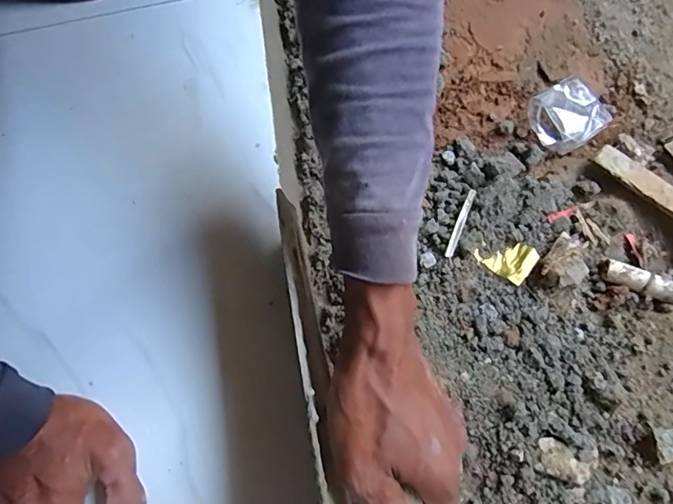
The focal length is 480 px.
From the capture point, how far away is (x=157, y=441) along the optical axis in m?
0.39

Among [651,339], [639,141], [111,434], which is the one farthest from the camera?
[639,141]

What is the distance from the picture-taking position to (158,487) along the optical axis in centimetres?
37.6

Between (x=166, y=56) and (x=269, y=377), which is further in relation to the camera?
(x=166, y=56)

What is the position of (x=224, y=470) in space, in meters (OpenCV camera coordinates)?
(-0.086, 0.169, 0.378)

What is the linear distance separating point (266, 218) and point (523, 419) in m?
0.27

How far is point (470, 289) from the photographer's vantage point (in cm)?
43.9

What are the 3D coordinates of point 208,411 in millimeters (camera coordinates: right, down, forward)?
(-103, 128, 392)

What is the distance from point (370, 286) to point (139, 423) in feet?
0.79

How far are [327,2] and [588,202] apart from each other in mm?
328

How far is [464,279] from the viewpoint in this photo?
444 millimetres

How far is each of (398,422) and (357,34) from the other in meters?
0.21

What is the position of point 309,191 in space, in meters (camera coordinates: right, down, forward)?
(-0.026, -0.060, 0.478)

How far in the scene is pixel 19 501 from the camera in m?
0.34

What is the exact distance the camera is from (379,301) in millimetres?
270

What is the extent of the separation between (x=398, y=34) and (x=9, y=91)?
17.29 inches

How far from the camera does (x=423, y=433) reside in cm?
27.7

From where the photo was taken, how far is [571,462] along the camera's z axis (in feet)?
1.22

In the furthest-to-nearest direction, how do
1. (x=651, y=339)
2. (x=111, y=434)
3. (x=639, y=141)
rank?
(x=639, y=141), (x=651, y=339), (x=111, y=434)

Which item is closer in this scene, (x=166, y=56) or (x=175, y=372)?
(x=175, y=372)

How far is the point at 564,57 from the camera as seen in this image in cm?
49.7

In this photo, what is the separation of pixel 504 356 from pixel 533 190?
0.525 feet
